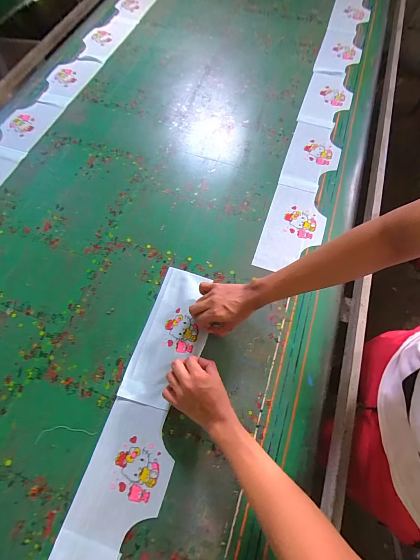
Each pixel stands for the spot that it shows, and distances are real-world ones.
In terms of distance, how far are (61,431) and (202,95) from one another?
1101 millimetres

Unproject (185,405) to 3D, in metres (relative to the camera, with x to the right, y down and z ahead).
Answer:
(-0.045, 0.231, 0.491)

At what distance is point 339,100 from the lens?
3.034 feet

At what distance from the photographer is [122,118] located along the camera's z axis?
3.018ft

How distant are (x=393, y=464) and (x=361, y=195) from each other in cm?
69.3

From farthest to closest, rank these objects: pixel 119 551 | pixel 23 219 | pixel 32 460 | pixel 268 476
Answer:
pixel 23 219 > pixel 32 460 > pixel 119 551 > pixel 268 476

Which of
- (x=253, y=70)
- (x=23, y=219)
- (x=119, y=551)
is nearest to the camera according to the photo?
(x=119, y=551)

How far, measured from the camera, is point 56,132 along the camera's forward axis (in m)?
0.903

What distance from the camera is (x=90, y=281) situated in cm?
66.1

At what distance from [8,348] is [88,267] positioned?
0.248m

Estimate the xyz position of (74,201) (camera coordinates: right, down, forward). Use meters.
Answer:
(-0.395, -0.229, 0.777)

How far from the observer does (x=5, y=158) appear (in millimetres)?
854

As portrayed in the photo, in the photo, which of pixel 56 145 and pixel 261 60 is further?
pixel 261 60

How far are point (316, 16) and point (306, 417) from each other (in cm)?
155.8

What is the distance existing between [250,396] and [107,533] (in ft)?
1.136

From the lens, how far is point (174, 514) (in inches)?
18.76

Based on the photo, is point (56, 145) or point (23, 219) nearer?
point (23, 219)

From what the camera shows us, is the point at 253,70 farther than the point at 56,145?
Yes

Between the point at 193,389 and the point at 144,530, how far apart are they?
0.258 metres

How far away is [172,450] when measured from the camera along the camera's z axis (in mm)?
517

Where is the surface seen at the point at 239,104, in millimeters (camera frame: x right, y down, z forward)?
(102, -611, 928)

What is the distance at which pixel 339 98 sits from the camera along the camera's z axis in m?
0.928

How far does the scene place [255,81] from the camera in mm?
1002
